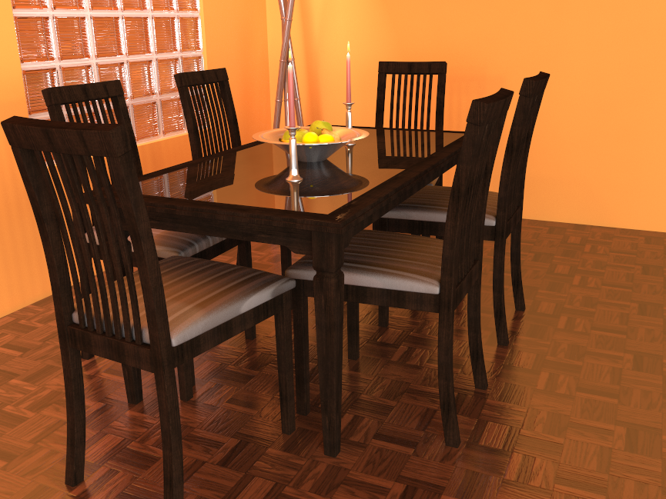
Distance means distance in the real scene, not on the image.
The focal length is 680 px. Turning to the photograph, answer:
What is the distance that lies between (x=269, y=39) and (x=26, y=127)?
2.73m

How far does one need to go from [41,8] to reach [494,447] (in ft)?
6.79

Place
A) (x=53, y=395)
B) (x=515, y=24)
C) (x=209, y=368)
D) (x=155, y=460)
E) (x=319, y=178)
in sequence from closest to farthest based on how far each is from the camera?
(x=155, y=460)
(x=319, y=178)
(x=53, y=395)
(x=209, y=368)
(x=515, y=24)

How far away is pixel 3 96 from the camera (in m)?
2.27

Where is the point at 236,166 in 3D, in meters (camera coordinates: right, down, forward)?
(-0.27, -0.23, 1.91)

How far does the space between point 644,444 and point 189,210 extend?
3.87ft

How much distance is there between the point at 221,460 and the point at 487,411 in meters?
0.68

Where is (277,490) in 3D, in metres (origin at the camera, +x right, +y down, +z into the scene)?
(-0.12, 0.52, 1.47)

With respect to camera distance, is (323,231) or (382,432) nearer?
(323,231)

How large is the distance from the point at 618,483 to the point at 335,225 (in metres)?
0.83

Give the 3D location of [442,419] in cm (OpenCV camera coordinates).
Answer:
(26, 40, 160)

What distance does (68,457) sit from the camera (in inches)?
58.6

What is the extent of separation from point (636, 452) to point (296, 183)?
1017 mm

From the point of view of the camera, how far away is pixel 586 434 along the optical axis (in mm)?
1646

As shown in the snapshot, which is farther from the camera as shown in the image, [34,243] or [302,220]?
[34,243]

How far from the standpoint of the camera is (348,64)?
215cm

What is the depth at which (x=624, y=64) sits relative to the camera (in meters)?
3.04

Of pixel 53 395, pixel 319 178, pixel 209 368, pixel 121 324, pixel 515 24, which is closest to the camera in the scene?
pixel 121 324

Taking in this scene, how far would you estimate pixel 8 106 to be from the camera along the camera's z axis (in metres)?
2.29

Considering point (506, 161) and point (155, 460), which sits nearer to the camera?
point (155, 460)

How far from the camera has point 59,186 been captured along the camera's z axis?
4.09ft

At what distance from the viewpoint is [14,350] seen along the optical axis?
213 cm

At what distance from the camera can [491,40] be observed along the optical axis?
3.25 meters
